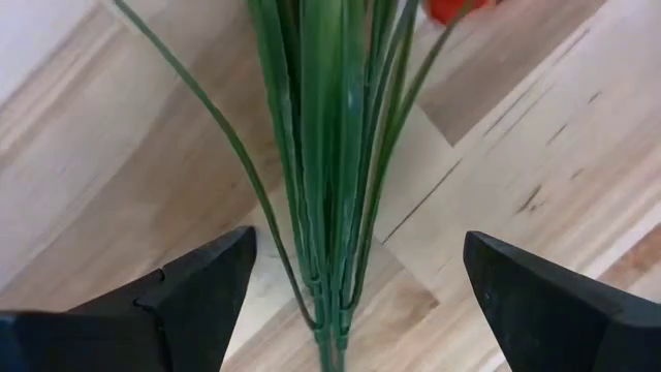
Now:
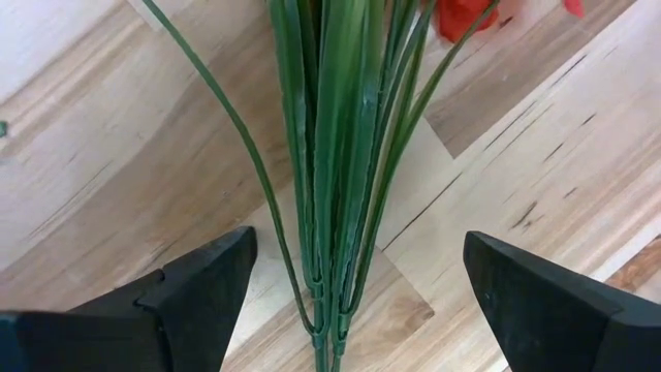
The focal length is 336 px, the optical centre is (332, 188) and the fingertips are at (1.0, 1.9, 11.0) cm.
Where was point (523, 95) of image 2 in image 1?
[522, 76]
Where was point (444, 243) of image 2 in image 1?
[446, 232]
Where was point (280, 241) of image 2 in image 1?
[276, 241]
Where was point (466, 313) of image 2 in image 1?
[471, 303]
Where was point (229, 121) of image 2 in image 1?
[215, 123]
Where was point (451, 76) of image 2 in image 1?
[446, 61]
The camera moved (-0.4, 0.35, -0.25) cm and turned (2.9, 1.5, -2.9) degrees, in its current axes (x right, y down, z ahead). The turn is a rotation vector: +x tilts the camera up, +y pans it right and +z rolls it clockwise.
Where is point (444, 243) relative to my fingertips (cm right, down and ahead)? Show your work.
In image 1: (446, 232)
Lens distortion: small
With the camera's turn undone = (446, 232) rotated by (-2.9, -1.5, 2.9) degrees = (434, 254)
Shift in y = 254 - 243 = 11 px
Pixels from centre = 254 - 188 = 66 px
Depth = (focal length * move down - pixels from centre * move ahead) / shift = (336 * 0.35 - 66 * (-0.25)) / 11 = (117.6 - (-16.5)) / 11 = 134.1 / 11 = 12.2 cm
Right of the camera = (x - centre x) * depth / focal length = (444 - 332) * 12.2 / 336 = 4.1 cm
Down from the camera = (y - centre y) * depth / focal length = (243 - 188) * 12.2 / 336 = 2.0 cm
From the fingertips = (right, down, depth) - fingertips = (4.1, 2.0, 12.2) - (1.0, 1.9, 11.0) = (3.1, 0.1, 1.2) cm
Between the fingers? maybe
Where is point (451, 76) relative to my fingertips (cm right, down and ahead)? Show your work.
In image 1: (446, 61)
Lens distortion: small
With the camera's turn undone = (446, 61) rotated by (-2.9, -1.5, 2.9) degrees = (440, 87)
Shift in x = 440 - 451 = -11 px
Pixels from centre = 440 - 332 = 108 px
Depth = (focal length * move right - pixels from centre * move ahead) / shift = (336 * (-0.4) - 108 * (-0.25)) / (-11) = (-134.4 - (-27)) / (-11) = -107.4 / (-11) = 9.8 cm
Right of the camera = (x - centre x) * depth / focal length = (451 - 332) * 9.8 / 336 = 3.5 cm
Down from the camera = (y - centre y) * depth / focal length = (76 - 188) * 9.8 / 336 = -3.3 cm
From the fingertips = (right, down, depth) - fingertips = (3.5, -3.3, 9.8) - (1.0, 1.9, 11.0) = (2.5, -5.2, -1.2) cm
Between the fingers? no
